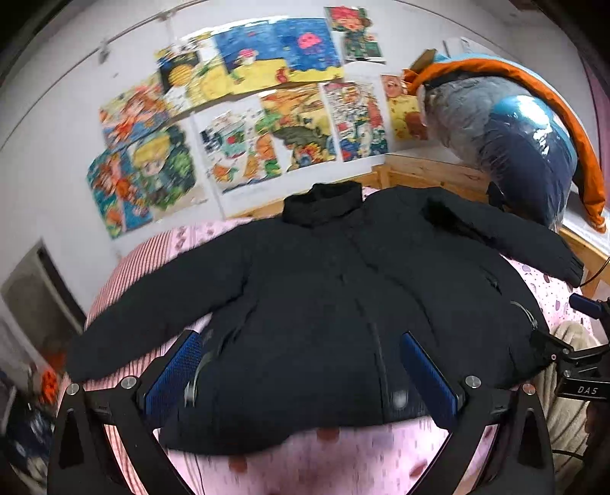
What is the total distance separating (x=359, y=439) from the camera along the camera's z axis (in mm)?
169

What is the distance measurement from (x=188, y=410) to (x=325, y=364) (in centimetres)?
15.0

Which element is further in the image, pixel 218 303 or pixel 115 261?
pixel 115 261

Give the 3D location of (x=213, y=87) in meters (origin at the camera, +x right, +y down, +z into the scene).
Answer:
(-0.336, -0.672, 0.658)

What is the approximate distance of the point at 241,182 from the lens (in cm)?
88.1

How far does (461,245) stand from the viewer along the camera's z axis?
37.4 centimetres

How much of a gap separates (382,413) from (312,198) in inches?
23.31

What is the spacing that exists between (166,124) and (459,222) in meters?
0.99

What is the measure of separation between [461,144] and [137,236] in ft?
3.98

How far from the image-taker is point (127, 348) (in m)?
0.30

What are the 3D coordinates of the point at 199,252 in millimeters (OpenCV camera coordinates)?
(-245, -32, 527)

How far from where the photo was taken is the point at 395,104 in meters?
0.90

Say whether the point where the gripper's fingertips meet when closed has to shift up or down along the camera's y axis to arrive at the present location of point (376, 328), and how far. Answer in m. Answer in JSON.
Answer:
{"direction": "down", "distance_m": 0.026}

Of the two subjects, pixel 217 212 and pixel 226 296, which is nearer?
pixel 226 296

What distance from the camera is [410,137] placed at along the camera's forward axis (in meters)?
0.99

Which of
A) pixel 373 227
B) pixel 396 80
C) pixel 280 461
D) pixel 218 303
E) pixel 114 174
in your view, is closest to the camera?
pixel 280 461

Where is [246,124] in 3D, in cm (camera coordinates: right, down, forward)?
(-21.7, -54.5, 77.9)

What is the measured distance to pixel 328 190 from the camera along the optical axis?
667 millimetres

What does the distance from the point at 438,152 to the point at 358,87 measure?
0.46 metres

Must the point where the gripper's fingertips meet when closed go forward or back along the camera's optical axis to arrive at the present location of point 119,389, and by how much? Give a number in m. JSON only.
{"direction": "back", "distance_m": 0.074}

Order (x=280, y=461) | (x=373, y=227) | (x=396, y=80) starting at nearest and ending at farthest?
1. (x=280, y=461)
2. (x=373, y=227)
3. (x=396, y=80)

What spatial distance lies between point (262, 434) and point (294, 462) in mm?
42

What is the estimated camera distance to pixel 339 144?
923 mm

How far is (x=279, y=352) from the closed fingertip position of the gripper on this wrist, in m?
0.11

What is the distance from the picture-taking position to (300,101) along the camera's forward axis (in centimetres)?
79.0

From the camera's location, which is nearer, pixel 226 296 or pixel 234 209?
pixel 226 296

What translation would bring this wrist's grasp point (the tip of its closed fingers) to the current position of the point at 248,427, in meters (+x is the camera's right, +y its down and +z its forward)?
(-0.049, 0.111, 0.042)
